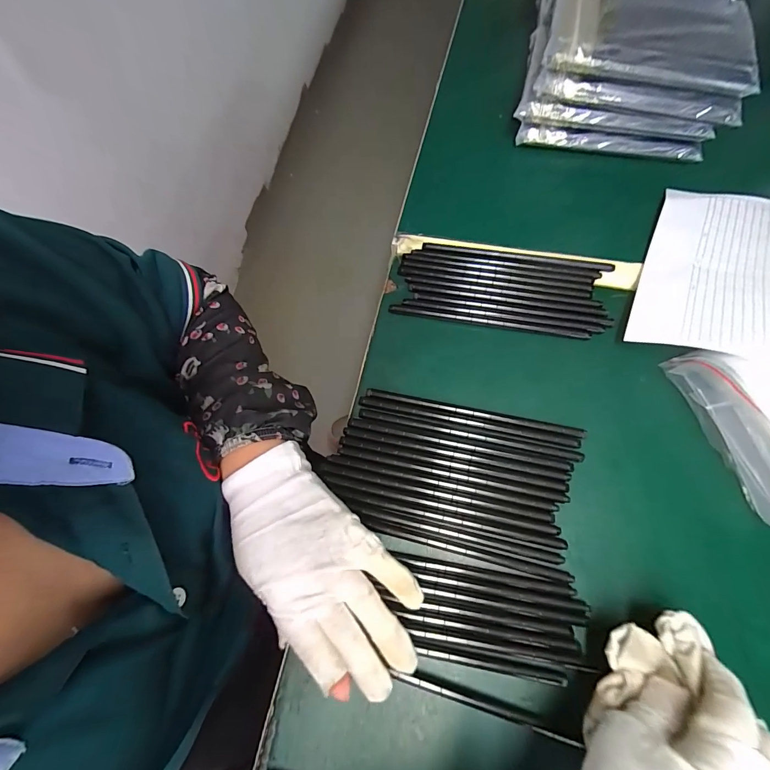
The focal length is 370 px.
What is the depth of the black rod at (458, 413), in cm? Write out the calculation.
Endpoints: (364, 397), (582, 438)
Real span ~ 17.8 cm
Apparent span = sqrt((582 - 364)**2 + (438 - 397)**2) = 222 px
Distance from the camera = focal length * real span / apparent span = 370 * 17.8 / 222 = 29.7 cm
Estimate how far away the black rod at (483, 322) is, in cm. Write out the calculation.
Endpoints: (388, 308), (594, 334)
Real span ~ 18.5 cm
Apparent span = sqrt((594 - 388)**2 + (334 - 308)**2) = 208 px
Distance from the camera = focal length * real span / apparent span = 370 * 18.5 / 208 = 32.9 cm
